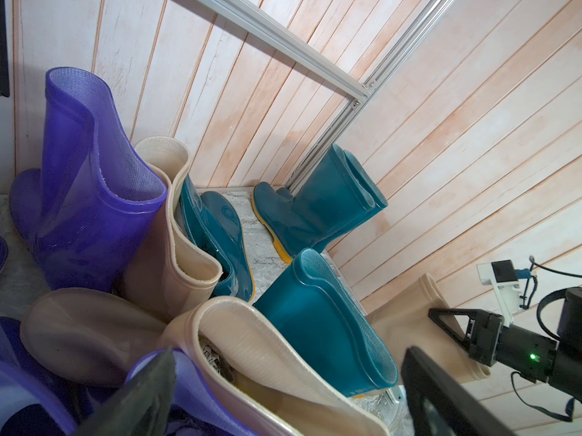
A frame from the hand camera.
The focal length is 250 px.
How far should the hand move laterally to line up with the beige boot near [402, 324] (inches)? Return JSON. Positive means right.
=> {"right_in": 8.2}
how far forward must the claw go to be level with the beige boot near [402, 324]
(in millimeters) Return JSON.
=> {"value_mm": 266}
